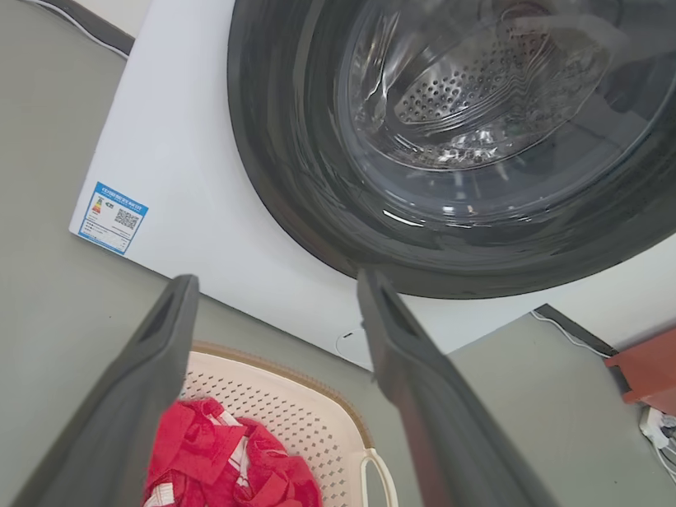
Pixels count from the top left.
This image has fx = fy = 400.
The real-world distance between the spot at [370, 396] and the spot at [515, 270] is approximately 367 mm.
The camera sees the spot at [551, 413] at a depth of 1121 mm.
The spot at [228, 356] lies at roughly 435 mm from the camera.
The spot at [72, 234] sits 532 mm from the camera.
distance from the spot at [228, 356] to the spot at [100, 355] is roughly 174 mm
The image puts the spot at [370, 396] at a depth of 740 mm.
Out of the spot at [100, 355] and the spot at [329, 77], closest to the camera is the spot at [329, 77].
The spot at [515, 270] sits 508 mm from the camera.
